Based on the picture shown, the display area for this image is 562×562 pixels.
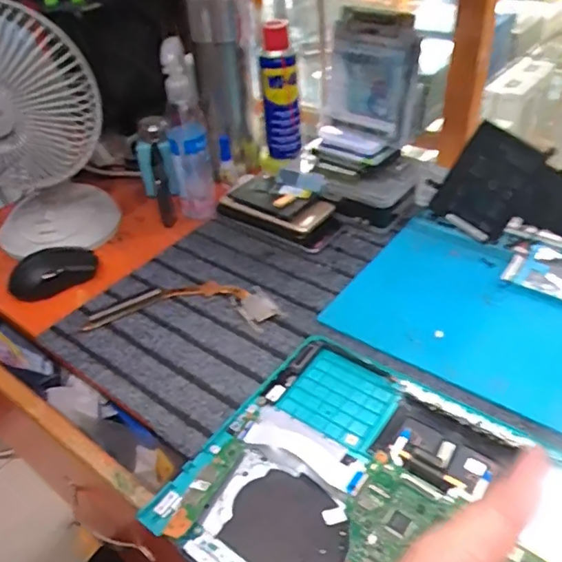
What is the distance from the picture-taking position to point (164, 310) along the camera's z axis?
0.592 metres

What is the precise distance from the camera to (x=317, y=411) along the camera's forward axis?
0.467 meters

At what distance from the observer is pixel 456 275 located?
1.940ft

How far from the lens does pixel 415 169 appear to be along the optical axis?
0.680 metres

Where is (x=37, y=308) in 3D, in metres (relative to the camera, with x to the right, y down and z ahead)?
(-0.290, 0.032, 0.639)

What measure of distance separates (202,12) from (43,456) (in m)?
1.316

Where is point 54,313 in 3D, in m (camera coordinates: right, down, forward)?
(-0.265, 0.038, 0.625)

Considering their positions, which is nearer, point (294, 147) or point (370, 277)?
point (370, 277)

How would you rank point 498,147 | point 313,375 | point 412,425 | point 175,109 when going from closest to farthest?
point 412,425, point 313,375, point 498,147, point 175,109

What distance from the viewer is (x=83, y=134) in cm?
62.5

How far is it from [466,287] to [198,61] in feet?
1.563

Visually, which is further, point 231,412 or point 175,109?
point 175,109

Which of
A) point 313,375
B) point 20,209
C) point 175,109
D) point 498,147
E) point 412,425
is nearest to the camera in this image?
point 412,425

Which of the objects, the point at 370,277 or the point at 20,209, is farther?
the point at 20,209

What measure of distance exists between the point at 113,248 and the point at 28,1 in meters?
0.325

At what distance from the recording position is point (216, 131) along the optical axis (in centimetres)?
79.6

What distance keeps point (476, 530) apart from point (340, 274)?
1.391 ft

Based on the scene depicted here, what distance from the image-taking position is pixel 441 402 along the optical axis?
1.523 ft

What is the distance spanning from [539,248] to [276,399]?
35.3 centimetres

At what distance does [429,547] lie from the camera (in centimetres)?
21.1

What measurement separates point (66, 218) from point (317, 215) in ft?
1.127

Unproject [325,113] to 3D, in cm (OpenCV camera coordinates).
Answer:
(5.8, -21.7, 69.5)

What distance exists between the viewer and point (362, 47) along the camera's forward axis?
0.605 metres
